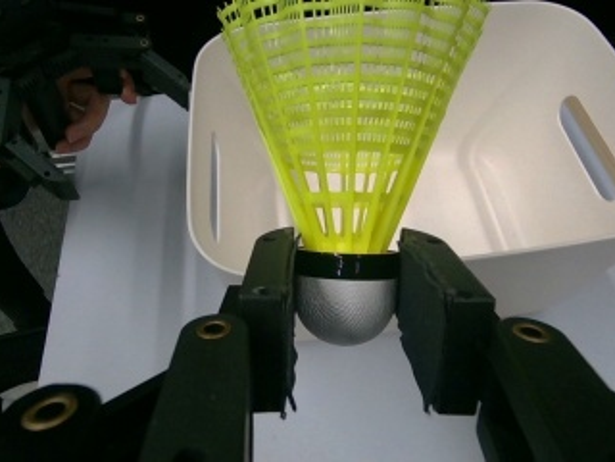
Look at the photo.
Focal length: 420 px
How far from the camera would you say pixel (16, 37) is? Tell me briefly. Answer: Roughly 24.6 cm from the viewpoint.
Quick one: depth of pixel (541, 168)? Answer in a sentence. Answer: The depth is 33.2 cm.
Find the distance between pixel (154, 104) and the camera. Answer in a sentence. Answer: I'd say 44.4 cm.
